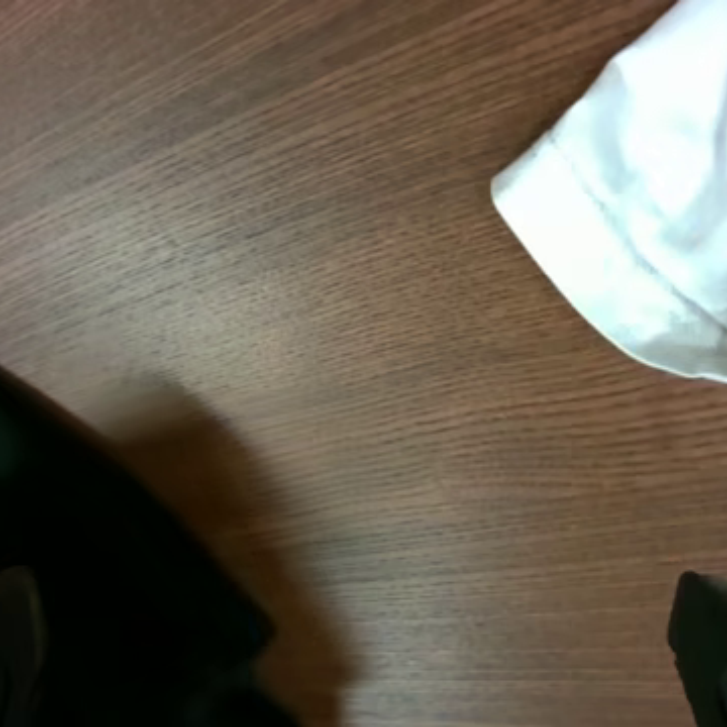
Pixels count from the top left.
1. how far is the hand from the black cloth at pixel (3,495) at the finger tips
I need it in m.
Around 0.254 metres, I'd say.
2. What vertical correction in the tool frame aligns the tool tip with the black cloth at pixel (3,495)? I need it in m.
Move the gripper 0.102 metres down.
